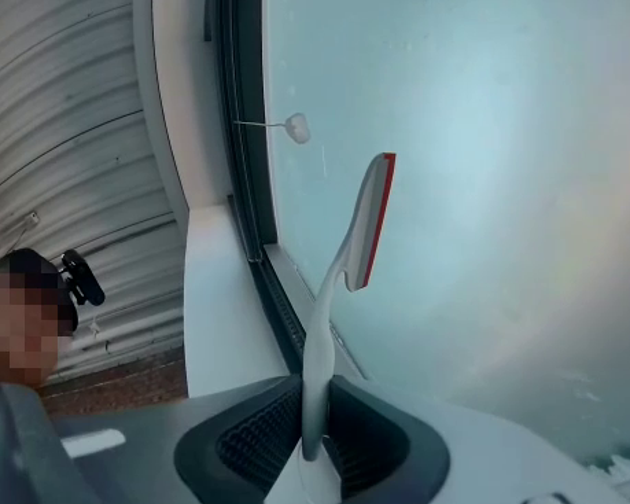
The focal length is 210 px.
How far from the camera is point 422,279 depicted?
0.162 m

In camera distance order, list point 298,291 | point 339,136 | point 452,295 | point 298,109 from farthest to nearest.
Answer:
point 298,291, point 298,109, point 339,136, point 452,295

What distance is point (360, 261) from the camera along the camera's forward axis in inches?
4.63

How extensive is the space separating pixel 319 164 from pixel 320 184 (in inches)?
1.16

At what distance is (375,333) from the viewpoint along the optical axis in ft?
0.848

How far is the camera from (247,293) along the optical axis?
61.9 centimetres

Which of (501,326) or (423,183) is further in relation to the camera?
(423,183)

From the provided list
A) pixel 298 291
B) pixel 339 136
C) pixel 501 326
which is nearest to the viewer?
pixel 501 326

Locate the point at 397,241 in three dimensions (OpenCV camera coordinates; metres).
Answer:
(0.075, -0.011, 0.182)

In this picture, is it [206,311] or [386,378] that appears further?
[206,311]

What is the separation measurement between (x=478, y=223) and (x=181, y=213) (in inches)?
55.51

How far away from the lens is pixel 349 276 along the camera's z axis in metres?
0.119

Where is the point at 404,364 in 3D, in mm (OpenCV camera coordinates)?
(104, 130, 208)

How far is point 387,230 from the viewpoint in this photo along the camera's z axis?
0.627 ft

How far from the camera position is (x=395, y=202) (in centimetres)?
17.3

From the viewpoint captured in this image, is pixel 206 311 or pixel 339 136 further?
pixel 206 311

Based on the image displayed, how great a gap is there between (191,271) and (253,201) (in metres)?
0.366

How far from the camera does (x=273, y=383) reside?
8.6 cm

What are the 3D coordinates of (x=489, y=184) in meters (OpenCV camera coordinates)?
(0.098, -0.041, 0.095)

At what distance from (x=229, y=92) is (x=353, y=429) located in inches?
22.23

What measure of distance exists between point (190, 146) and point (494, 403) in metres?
1.329

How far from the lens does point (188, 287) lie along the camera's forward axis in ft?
2.066

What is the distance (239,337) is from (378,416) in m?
0.511
